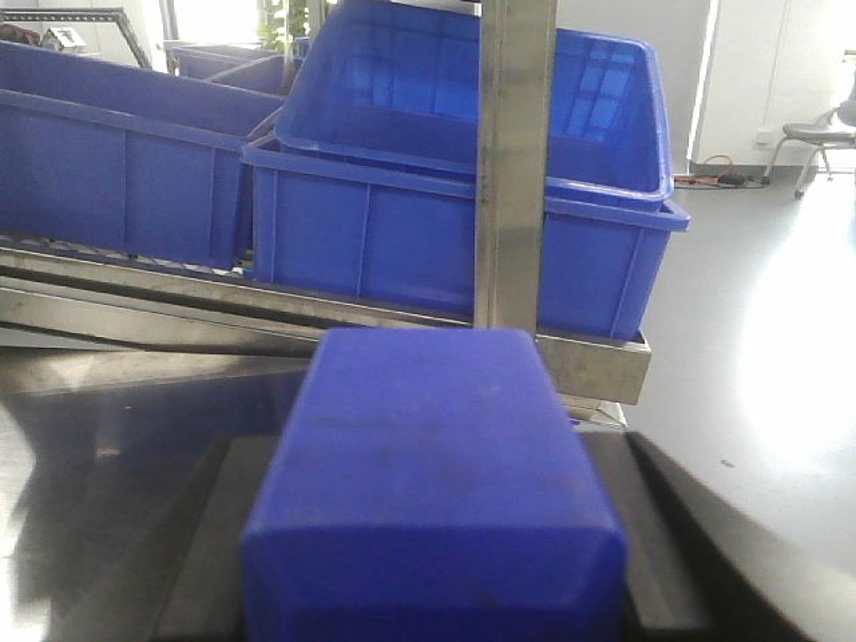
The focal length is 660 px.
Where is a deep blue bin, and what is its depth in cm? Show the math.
Position in the image: (432, 508)
Opposite edges: (264, 485), (601, 485)
Size in the image = 601 - 264 = 337 px
Physical size: about 3.9 cm
Distance from the camera = focal length * physical size / size in the image = 660 * 3.9 / 337 = 7.6 cm
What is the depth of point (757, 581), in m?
0.069
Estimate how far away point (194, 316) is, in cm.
71.0
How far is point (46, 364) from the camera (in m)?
0.676
